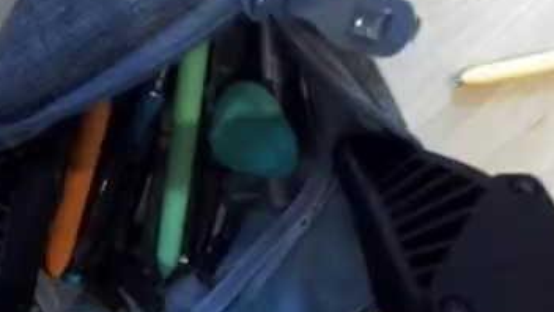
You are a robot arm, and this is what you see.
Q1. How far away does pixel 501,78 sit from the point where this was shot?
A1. 12.2 inches

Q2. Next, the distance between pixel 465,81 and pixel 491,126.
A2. 1.6 inches

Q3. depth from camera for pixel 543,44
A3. 12.5 inches

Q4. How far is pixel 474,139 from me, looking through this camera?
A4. 13.1 inches

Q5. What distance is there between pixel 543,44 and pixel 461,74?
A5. 1.9 inches

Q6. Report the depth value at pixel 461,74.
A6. 12.0 inches

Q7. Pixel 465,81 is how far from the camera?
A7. 12.0 inches

